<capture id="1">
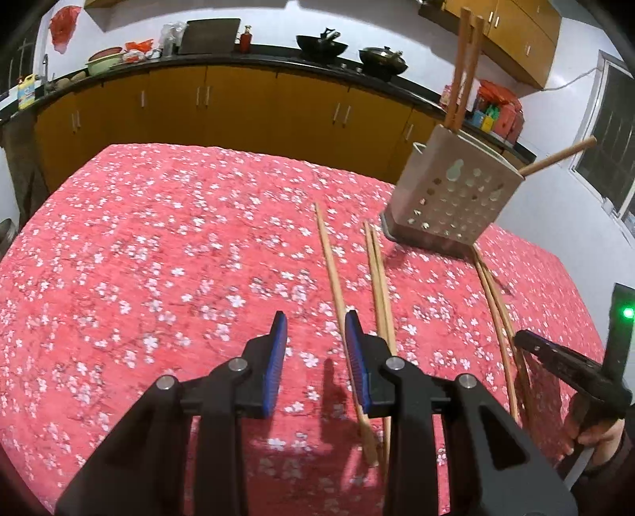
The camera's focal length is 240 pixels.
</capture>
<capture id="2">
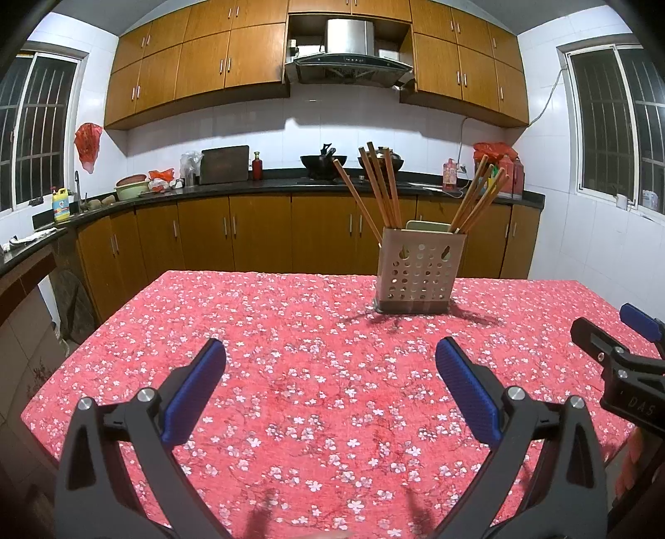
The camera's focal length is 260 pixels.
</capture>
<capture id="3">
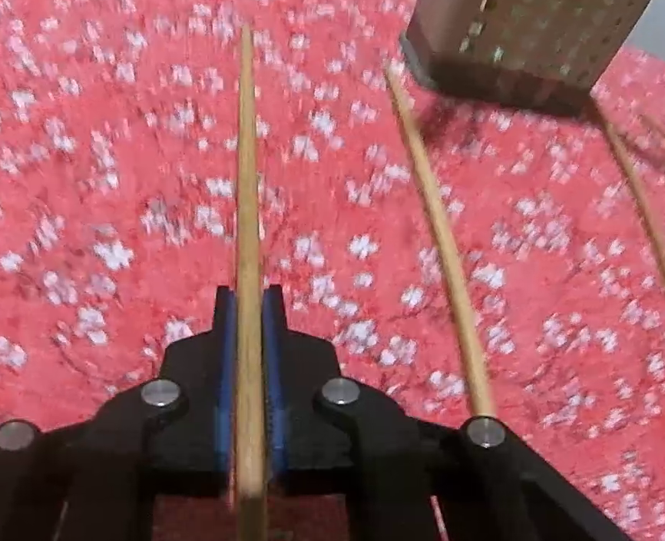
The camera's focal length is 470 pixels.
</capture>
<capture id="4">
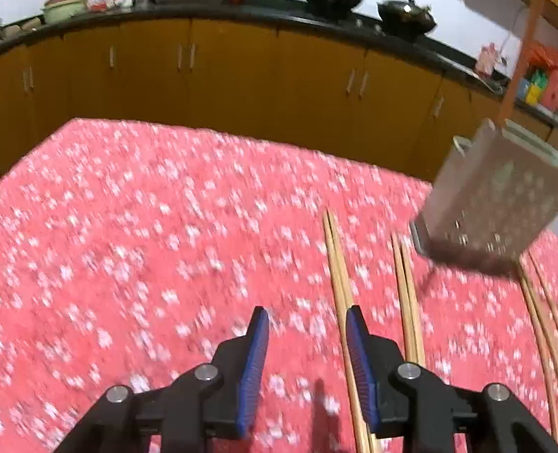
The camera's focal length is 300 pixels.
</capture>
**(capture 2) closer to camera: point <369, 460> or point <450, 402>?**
point <369, 460>

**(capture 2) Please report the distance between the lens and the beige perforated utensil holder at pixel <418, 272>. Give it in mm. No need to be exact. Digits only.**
383

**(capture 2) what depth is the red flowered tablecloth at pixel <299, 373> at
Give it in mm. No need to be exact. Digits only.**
279

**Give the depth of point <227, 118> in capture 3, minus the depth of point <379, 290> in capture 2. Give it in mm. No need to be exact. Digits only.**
-211

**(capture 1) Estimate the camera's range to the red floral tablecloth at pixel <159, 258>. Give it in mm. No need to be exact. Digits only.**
179

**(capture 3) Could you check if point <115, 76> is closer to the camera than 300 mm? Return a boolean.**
True

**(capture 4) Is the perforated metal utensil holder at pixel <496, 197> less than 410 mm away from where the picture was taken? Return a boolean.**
True

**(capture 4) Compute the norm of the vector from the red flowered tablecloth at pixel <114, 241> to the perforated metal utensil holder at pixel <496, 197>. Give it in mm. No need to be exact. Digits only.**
319

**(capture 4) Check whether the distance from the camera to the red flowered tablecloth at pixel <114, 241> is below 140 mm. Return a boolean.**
False

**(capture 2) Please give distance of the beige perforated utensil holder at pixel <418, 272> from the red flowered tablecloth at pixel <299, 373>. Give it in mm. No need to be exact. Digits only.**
233

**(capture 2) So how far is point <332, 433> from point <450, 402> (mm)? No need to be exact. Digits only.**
134

